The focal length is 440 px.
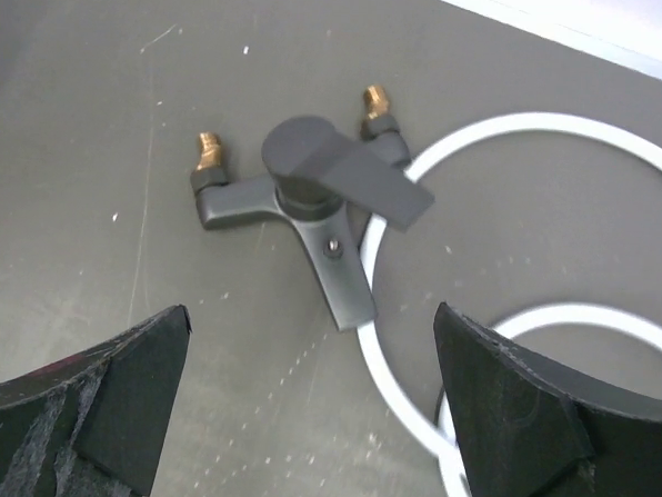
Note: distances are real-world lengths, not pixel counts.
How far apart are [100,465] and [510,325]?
1.043 feet

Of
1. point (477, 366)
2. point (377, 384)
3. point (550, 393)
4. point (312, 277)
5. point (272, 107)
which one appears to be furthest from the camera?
point (272, 107)

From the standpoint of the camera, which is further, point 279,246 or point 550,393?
point 279,246

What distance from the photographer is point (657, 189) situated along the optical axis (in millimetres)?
386

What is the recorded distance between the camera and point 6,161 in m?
0.357

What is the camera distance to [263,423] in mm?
327

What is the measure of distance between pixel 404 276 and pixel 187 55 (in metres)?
0.273

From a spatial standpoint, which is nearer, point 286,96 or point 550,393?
point 550,393

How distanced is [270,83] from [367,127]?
9.9cm

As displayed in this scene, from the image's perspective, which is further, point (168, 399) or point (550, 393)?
point (168, 399)

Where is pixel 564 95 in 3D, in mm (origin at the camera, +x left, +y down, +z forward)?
(-213, -140, 400)

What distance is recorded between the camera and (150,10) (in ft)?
1.294

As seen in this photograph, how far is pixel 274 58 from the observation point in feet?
1.283

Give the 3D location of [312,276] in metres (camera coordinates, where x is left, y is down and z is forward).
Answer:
(0.015, 0.023, 0.352)

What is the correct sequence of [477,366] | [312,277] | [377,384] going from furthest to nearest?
[312,277], [377,384], [477,366]

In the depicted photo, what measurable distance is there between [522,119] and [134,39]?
352 mm

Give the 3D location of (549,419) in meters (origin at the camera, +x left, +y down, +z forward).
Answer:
(-0.039, 0.031, 0.078)

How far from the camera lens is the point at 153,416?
0.378 ft

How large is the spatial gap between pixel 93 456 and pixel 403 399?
0.268m

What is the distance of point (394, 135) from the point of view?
1.162ft

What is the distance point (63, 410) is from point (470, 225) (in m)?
0.340

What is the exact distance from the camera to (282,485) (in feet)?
1.047

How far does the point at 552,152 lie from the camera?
0.387 metres
